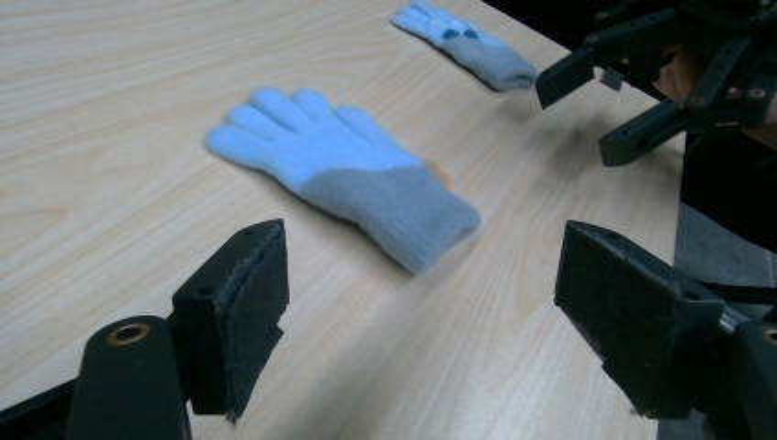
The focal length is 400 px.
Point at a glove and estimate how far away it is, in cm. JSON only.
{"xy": [319, 145], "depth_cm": 19.9}
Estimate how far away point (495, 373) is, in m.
0.158
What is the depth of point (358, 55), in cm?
28.9
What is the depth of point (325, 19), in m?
0.310
